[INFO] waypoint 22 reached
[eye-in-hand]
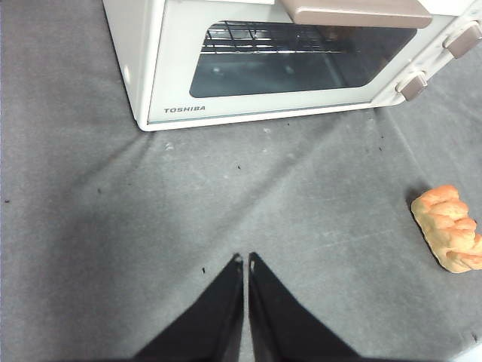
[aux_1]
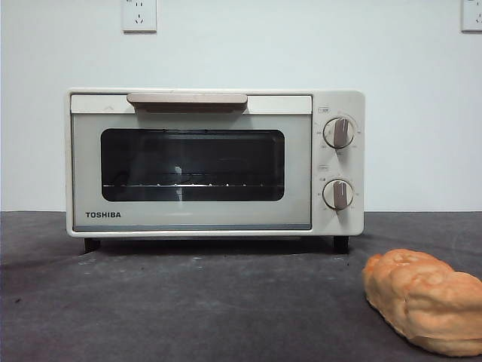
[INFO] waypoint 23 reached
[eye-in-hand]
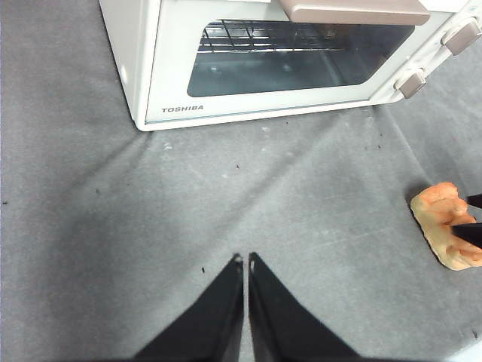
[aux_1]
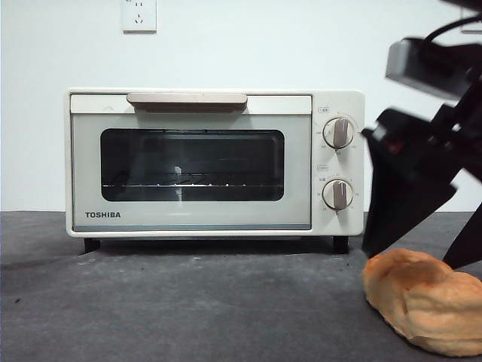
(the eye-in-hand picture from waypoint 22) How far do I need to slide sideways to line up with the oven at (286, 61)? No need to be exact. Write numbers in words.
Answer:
Five centimetres to the right.
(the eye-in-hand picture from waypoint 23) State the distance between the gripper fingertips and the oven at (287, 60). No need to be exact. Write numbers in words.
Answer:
Thirty-eight centimetres.
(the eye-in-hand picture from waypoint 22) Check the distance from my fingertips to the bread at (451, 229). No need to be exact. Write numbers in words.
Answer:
Thirty-six centimetres.
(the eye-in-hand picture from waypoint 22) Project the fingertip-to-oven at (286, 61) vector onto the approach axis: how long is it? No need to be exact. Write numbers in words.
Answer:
Thirty-seven centimetres.
